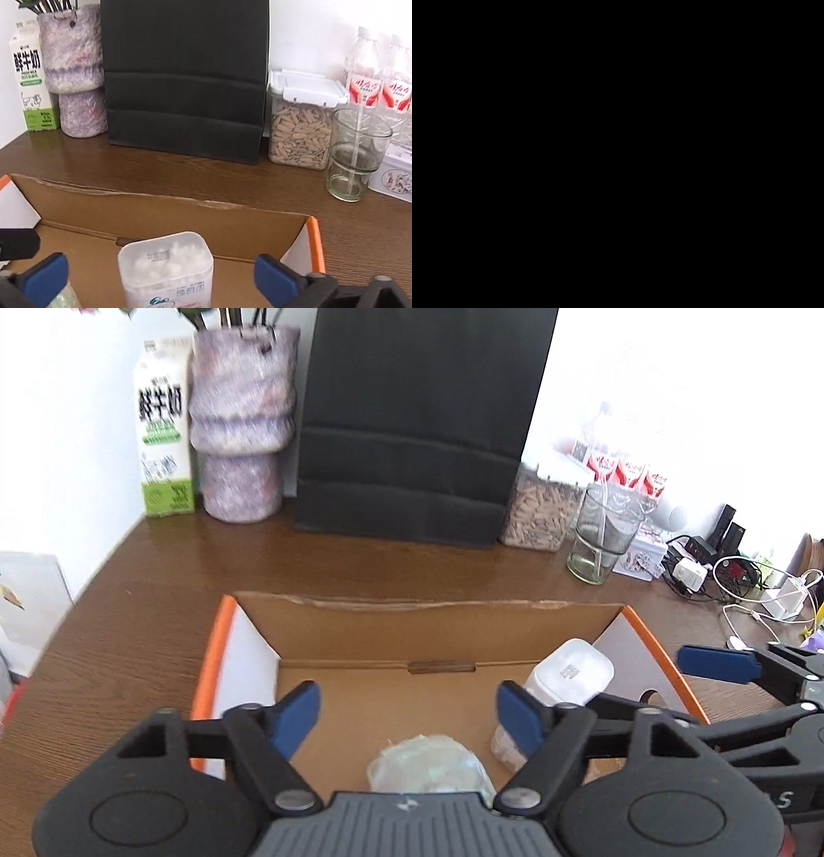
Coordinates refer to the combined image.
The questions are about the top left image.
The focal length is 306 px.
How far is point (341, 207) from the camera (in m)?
0.352
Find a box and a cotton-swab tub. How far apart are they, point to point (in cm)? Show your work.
Box: at (170, 210), depth ≈ 28.3 cm
Cotton-swab tub: at (167, 284), depth ≈ 19.2 cm
Difference across the image ≈ 4.1 cm
Depth difference = 28.3 - 19.2 = 9.1 cm
Total distance = √(difference across the image² + depth difference²) = √(4.1² + 9.1²) = 10.0 cm
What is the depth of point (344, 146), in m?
0.340
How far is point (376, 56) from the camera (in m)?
0.346
